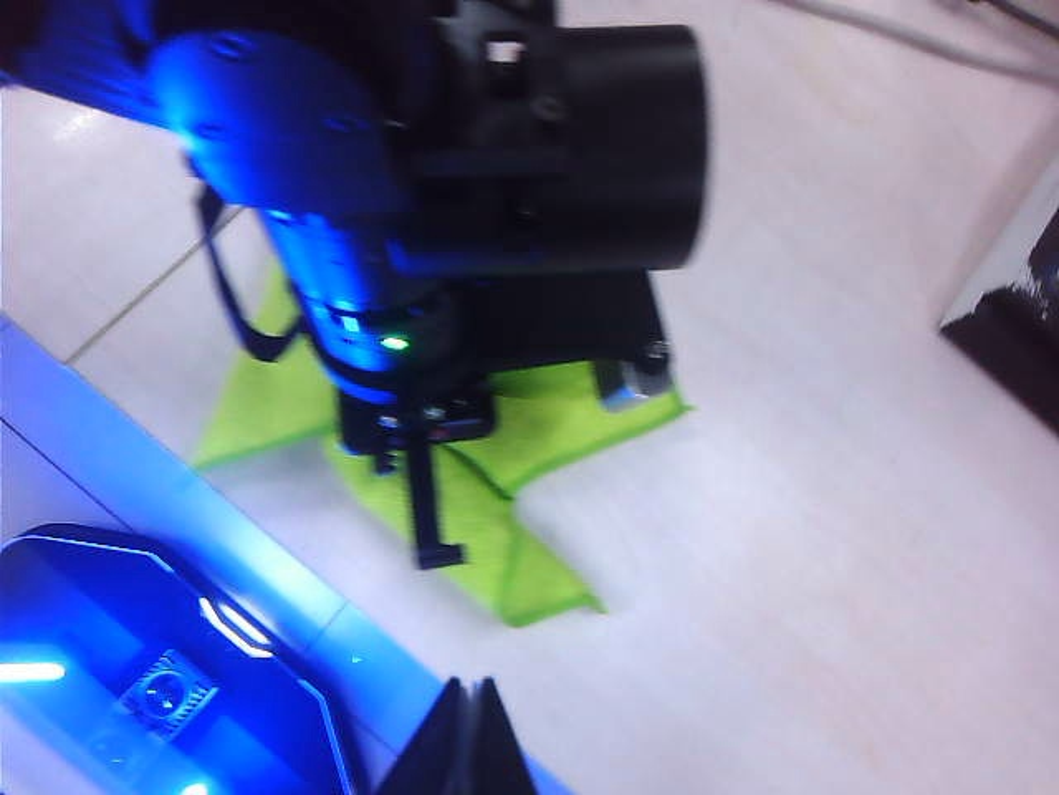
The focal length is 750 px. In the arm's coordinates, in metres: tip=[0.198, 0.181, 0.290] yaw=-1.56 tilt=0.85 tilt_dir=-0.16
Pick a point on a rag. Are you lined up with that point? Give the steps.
Rag: pixel (538, 572)
Where the gripper would land if lowered straight down: (413, 630)
Offset right in the picture ≈ 0.056 m
Offset up in the picture ≈ 0.027 m
Picture right, in the arm's axes = (cos(yaw), sin(yaw)) = (cos(-1.56), sin(-1.56)) = (0.011, -1.000)
Picture up, in the arm's axes = (-sin(yaw), cos(yaw)) = (1.000, 0.011)
Move = offset right · picture right + offset up · picture up = 0.056 · (0.011, -1.000) + 0.027 · (1.000, 0.011) = (0.028, -0.056) m
Target = tip + move = (0.198, 0.181) + (0.028, -0.056) = (0.226, 0.125) m
Length of the move = √(0.028² + (-0.056)²) = 0.063 m
Lined up (within 0.02 m)? 0.063 ≥ 0.02, so no
